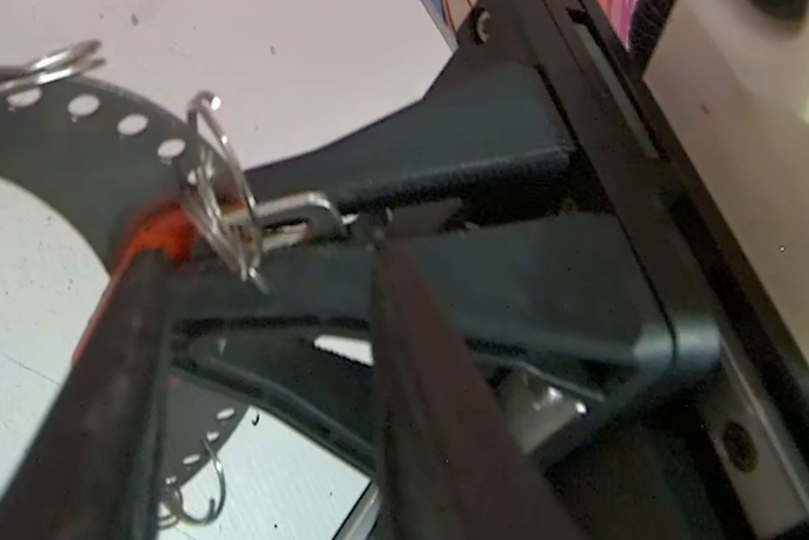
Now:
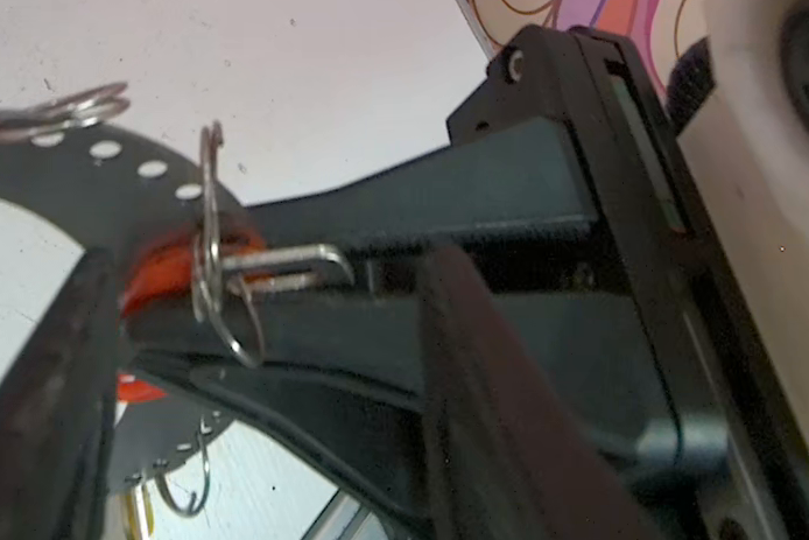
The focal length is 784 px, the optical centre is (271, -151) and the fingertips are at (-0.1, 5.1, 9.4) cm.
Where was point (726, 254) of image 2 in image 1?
[698, 171]
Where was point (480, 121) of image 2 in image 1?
[455, 76]
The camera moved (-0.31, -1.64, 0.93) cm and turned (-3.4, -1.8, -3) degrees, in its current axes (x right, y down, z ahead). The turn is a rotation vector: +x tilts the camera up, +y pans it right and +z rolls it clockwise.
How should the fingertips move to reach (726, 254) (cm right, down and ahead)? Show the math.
In image 1: (698, 171)
Lens distortion: small
With the camera's turn undone = (698, 171) rotated by (3.4, 1.8, 3) degrees = (704, 145)
Disparity in y = 145 - 254 = -109 px
Pixels from centre = 145 - (-151) = 296 px
Depth = (focal length · move down - pixels from centre · move ahead) / disparity = (784 · (-1.64) - 296 · 0.93) / (-109) = (-1285.76 - 275.28) / (-109) = -1561.04 / (-109) = 14.3 cm
Right of the camera ≈ 8.3 cm
Down from the camera ≈ 6.9 cm
Offset = (right, down, depth) - fingertips = (8.3, 6.9, 14.3) - (-0.1, 5.1, 9.4) = (8.4, 1.8, 4.9) cm
Between the fingers? no
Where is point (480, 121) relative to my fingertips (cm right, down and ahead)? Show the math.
In image 1: (455, 76)
Lens distortion: small
With the camera's turn undone = (455, 76) rotated by (3.4, 1.8, 3) degrees = (467, 38)
Disparity in y = 38 - 121 = -83 px
Pixels from centre = 38 - (-151) = 189 px
Depth = (focal length · move down - pixels from centre · move ahead) / disparity = (784 · (-1.64) - 189 · 0.93) / (-83) = (-1285.76 - 175.77) / (-83) = -1461.53 / (-83) = 17.6 cm
Right of the camera ≈ 4.7 cm
Down from the camera ≈ 5.8 cm
Offset = (right, down, depth) - fingertips = (4.7, 5.8, 17.6) - (-0.1, 5.1, 9.4) = (4.8, 0.7, 8.2) cm
Between the fingers? no
